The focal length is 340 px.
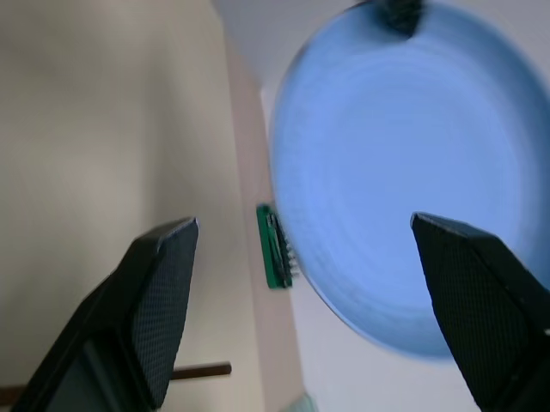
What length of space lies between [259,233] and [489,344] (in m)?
0.536

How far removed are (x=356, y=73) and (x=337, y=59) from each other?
14mm

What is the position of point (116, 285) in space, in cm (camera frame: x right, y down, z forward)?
(-2.9, 1.5, 6.4)

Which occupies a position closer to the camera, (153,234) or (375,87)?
(153,234)

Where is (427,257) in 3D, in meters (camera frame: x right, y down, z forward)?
(0.044, 0.014, 0.094)

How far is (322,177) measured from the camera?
0.172 meters

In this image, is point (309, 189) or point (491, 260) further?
point (309, 189)

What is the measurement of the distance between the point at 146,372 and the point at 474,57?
0.765 feet

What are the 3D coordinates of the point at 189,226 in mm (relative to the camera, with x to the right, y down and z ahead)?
(-22, 6, 95)

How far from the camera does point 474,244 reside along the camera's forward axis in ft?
0.241

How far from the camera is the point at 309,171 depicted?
0.169 metres

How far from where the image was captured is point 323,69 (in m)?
0.177

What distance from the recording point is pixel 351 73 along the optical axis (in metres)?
0.186

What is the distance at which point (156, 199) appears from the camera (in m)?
0.332

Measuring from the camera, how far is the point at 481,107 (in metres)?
0.201

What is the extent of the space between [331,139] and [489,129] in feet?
0.330

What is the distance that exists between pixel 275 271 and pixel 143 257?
0.537m

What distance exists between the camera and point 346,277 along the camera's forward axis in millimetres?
171

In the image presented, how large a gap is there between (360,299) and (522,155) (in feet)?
0.427

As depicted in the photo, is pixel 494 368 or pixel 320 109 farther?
pixel 320 109

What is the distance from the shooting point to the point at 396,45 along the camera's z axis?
19.5cm
